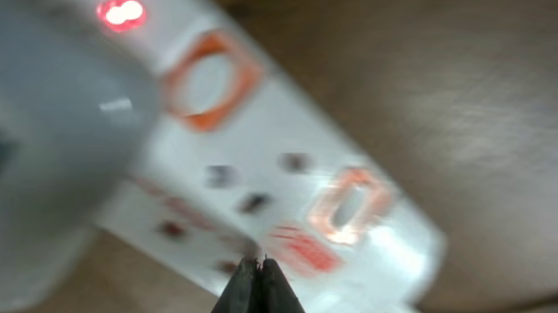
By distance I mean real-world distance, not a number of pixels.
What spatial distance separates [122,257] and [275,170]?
0.08 meters

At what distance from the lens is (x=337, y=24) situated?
0.326ft

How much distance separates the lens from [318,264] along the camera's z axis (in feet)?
0.34

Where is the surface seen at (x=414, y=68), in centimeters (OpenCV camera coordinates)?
(4.4, -2.9, 10.8)

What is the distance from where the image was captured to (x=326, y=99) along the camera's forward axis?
10.9 centimetres

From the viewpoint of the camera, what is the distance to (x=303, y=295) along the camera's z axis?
10.9cm

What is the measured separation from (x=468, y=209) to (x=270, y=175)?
9.2 cm

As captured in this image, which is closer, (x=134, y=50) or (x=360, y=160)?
(x=134, y=50)

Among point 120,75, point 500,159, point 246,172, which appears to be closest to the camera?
point 120,75

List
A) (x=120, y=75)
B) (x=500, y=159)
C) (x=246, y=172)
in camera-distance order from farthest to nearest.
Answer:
1. (x=500, y=159)
2. (x=246, y=172)
3. (x=120, y=75)

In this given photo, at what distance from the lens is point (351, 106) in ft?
0.36

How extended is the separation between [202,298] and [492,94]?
0.465ft

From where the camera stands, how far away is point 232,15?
3.72 inches

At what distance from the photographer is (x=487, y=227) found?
0.14 meters

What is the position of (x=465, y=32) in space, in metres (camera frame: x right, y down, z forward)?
(0.059, -0.040, 0.104)

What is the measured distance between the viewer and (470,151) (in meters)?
0.12

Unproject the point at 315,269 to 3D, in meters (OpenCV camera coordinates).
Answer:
(0.012, 0.037, 0.106)

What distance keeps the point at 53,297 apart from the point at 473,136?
0.18 meters

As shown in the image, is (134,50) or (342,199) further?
(342,199)

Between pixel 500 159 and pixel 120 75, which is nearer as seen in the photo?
pixel 120 75

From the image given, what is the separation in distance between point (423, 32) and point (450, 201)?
6.8cm

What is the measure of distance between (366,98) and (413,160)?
0.03 meters

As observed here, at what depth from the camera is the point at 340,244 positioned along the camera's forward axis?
0.10 meters
